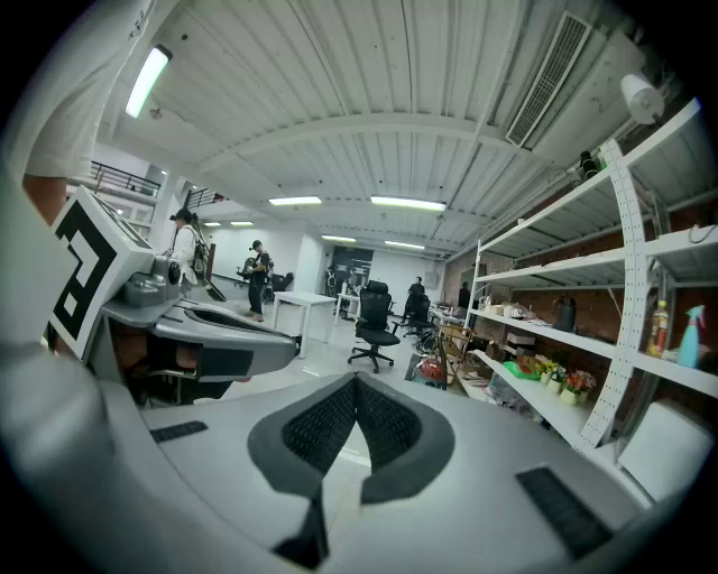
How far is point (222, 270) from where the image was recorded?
17.057 ft

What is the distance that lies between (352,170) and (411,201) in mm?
1085

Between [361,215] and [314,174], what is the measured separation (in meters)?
1.862

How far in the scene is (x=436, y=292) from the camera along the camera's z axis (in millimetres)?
5283

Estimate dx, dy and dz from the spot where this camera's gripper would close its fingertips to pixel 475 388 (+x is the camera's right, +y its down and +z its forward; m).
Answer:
(1.326, 1.013, 1.393)

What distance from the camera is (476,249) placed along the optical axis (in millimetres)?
3539

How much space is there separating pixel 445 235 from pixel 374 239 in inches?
86.05

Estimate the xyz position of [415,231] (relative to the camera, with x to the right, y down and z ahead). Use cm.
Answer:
(177.4, -180.4, 471.5)

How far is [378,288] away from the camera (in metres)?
2.502

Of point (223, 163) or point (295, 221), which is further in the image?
point (295, 221)

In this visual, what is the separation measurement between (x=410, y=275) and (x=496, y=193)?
3541 millimetres

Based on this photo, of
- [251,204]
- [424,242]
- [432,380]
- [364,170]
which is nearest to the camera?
[432,380]

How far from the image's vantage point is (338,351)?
249.5 centimetres

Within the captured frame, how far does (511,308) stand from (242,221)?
7.112 meters

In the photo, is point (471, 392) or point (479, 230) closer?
point (471, 392)

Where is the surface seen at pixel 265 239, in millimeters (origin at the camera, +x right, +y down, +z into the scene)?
(-3017, -1767, 5134)

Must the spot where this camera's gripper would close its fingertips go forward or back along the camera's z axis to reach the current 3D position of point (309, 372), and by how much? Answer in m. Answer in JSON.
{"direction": "forward", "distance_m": 1.690}

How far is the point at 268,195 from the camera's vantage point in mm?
3647

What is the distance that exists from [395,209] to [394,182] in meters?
0.776

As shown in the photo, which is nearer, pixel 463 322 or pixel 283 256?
pixel 463 322

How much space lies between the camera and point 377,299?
2.487 meters

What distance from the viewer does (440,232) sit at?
14.213 ft

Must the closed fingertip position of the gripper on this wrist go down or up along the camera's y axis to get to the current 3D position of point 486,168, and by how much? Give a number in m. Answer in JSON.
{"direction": "up", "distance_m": 1.699}

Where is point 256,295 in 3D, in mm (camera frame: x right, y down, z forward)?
(-1971, 63, 3084)

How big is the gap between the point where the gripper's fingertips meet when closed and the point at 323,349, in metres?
2.563

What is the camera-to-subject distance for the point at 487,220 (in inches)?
109.25

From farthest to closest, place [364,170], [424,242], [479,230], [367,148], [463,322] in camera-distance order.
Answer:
[424,242] > [479,230] > [463,322] > [364,170] > [367,148]
